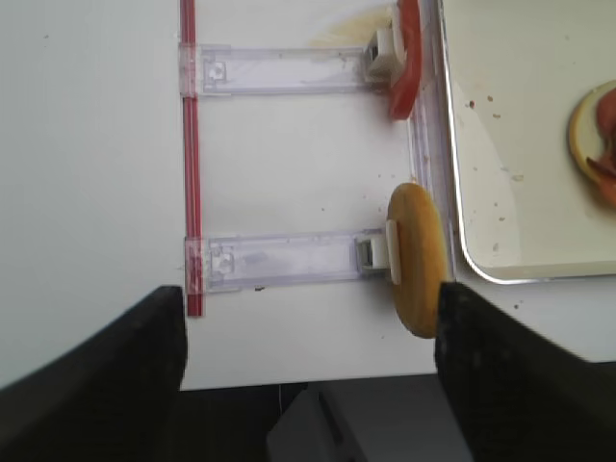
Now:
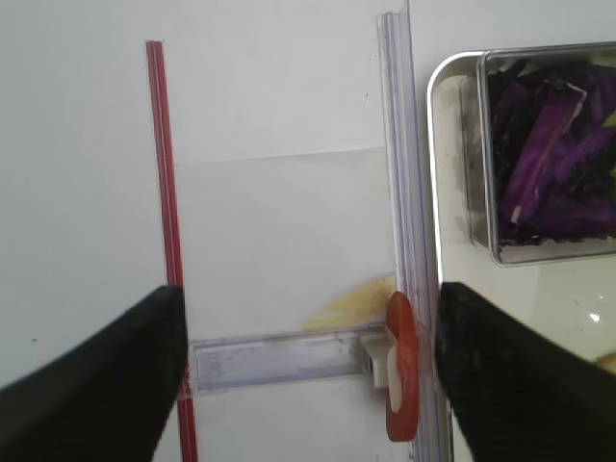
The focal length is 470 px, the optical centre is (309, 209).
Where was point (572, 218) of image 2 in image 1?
out of view
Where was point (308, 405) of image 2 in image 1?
[311, 119]
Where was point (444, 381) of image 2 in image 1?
on the gripper
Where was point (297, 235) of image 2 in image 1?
out of view
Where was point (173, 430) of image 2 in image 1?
[176, 133]
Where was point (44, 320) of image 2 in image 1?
[58, 17]
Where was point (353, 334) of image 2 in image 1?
[356, 55]
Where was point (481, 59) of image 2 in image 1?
out of view
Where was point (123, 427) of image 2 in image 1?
on the gripper
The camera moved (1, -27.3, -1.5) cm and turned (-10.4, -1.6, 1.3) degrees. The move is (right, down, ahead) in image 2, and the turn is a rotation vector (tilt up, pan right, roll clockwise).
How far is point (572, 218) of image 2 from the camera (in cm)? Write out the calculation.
In image 1: out of view, so can't triangulate
Estimated depth ≈ 31.5 cm
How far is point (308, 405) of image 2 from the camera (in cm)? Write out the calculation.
In image 1: (311, 119)
Lens distortion: small
Corrected for the turn = (311, 119) rotated by (10.4, 1.6, -1.3) degrees = (321, 26)
Parallax in y = 26 - 405 = -379 px
Pixels from centre = 26 - 209 = -183 px
Depth = (focal length · move down - pixels from centre · move ahead) / parallax = (470 · (-27.3) - (-183) · (-1.5)) / (-379) = (-12831 - 274.5) / (-379) = -13105.5 / (-379) = 34.6 cm
